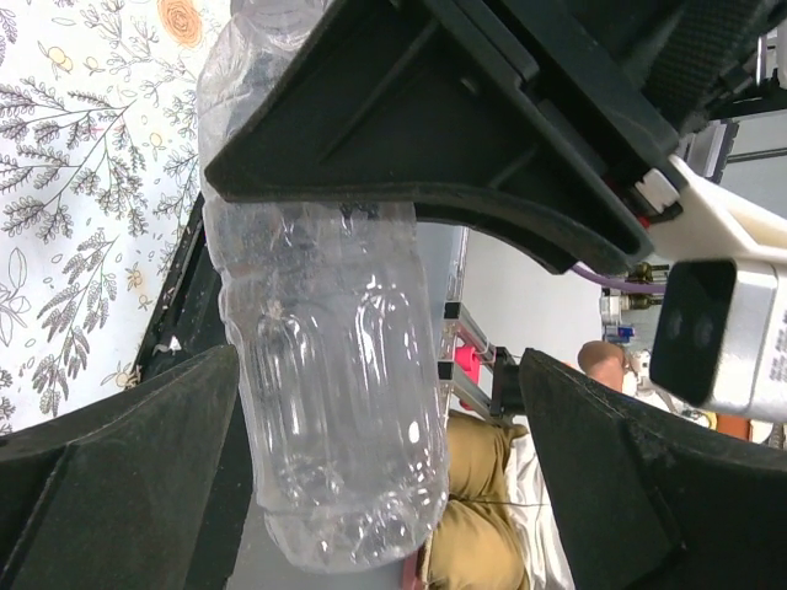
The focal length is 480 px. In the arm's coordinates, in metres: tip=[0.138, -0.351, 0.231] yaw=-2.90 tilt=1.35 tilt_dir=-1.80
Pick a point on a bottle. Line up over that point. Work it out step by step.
Bottle: at (324, 306)
Where the gripper would land: (379, 357)
Gap right in the image ≈ -0.014 m
Gap up in the image ≈ 0.015 m
Image right, in the arm's axes = (cos(yaw), sin(yaw)) = (cos(-2.90), sin(-2.90)) = (-0.971, -0.239)
Image up, in the arm's axes = (-sin(yaw), cos(yaw)) = (0.239, -0.971)
Move = gap right × image right + gap up × image up = -0.014 × (-0.971, -0.239) + 0.015 × (0.239, -0.971) = (0.017, -0.011) m
Goal = tip + move = (0.138, -0.351) + (0.017, -0.011) = (0.155, -0.362) m
Length of the move = √(0.017² + (-0.011)²) = 0.02025 m
Lined up to begin with (within 0.02 m)? 0.02025 ≥ 0.02, so no
